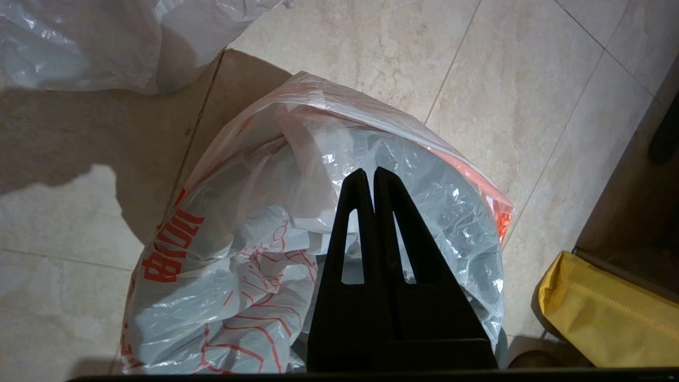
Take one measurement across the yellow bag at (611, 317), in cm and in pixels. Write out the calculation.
True span ~ 18.5 cm
Opposite edges: (591, 361), (632, 275)
Span in pixels = sqrt((632 - 591)**2 + (361 - 275)**2) = 95 px
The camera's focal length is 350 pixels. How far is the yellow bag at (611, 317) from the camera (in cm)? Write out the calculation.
Depth = focal length * true span / span in pixels = 350 * 18.5 / 95 = 68.2 cm
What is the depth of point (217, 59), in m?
0.407
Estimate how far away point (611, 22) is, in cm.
61.1
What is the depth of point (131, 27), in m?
0.307
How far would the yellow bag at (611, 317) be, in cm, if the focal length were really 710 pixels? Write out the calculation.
Depth = focal length * true span / span in pixels = 710 * 18.5 / 95 = 138.3 cm
